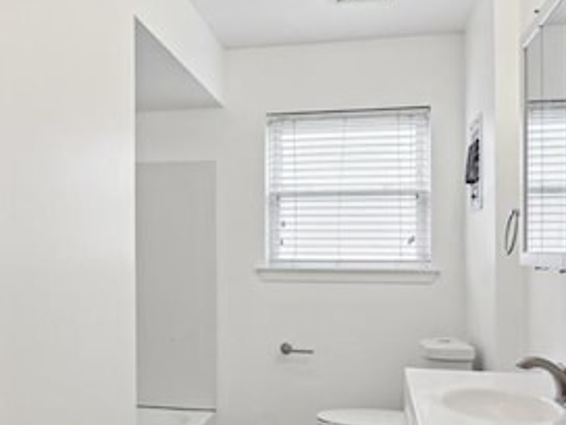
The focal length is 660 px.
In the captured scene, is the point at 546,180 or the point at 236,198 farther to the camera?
the point at 236,198

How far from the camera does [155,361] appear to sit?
12.6ft

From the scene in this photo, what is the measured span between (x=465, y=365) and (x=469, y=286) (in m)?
0.50

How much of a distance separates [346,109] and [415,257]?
922mm

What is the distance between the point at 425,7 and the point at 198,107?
1339 millimetres

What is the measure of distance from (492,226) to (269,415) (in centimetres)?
171

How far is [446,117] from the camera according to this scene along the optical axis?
3.82m

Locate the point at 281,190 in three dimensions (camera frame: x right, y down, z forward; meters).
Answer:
(-0.02, -0.12, 3.95)

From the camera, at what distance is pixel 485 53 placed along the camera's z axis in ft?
10.2

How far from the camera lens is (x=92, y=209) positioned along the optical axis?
76.6 inches

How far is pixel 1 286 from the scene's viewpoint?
1.39 m

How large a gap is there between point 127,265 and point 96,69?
665mm

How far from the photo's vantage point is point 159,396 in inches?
151

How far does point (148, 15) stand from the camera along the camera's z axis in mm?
2557

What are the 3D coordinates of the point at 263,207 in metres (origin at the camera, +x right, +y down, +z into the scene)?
(-0.13, -0.02, 3.91)

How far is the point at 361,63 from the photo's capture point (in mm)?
3891

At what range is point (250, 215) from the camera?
12.9 feet

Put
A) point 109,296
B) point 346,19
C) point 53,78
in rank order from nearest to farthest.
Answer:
point 53,78
point 109,296
point 346,19

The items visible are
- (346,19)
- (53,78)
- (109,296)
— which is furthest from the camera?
(346,19)

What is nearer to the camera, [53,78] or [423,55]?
[53,78]

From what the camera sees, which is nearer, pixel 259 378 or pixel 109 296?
pixel 109 296

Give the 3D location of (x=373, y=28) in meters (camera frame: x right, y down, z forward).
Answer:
(0.46, -0.97, 3.71)

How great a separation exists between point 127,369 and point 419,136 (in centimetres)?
231
